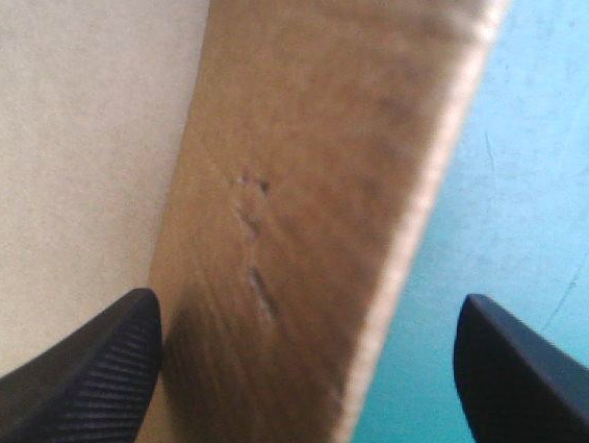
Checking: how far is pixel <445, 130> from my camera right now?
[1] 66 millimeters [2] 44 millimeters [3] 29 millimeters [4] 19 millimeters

1

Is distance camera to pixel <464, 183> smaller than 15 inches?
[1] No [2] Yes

2

